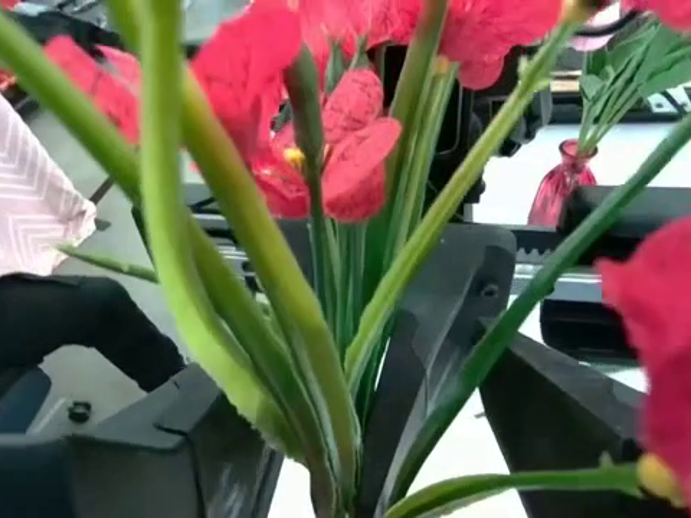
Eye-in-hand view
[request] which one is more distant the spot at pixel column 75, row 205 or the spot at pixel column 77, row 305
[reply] spot at pixel column 75, row 205
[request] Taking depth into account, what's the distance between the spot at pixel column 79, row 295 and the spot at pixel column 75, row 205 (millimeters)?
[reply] 1425
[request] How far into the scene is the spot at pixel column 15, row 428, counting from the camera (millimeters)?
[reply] 898
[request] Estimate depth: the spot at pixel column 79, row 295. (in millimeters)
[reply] 942
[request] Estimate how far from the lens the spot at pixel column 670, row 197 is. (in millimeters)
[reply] 143
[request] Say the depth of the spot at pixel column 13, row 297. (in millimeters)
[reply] 867
